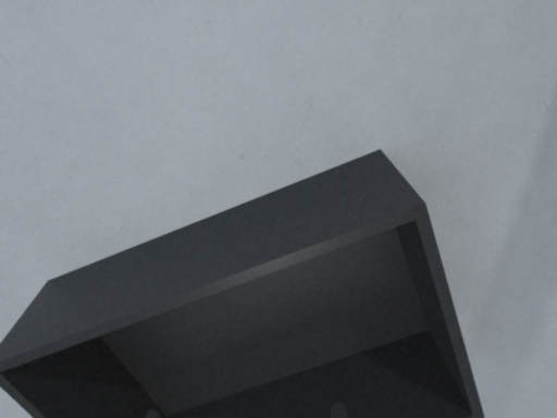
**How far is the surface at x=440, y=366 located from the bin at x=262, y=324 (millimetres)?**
132mm

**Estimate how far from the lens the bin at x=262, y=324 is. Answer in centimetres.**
32cm

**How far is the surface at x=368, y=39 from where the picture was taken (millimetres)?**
230mm

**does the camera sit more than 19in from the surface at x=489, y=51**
no

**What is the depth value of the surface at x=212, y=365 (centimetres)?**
33cm

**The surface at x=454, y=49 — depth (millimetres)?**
234mm

